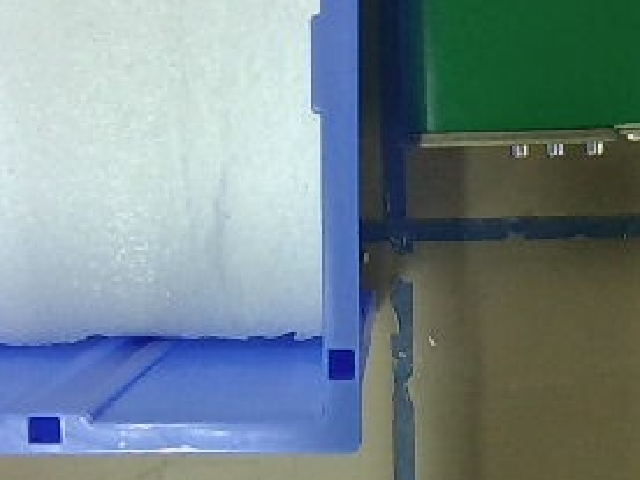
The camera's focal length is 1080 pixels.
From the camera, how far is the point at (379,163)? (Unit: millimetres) I'd say 474 millimetres.
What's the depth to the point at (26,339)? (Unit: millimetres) 459 millimetres.
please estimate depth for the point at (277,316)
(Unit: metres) Approximately 0.452 metres.
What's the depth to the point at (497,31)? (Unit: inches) Roughly 15.5 inches.
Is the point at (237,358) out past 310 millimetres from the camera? yes
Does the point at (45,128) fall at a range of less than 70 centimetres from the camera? yes
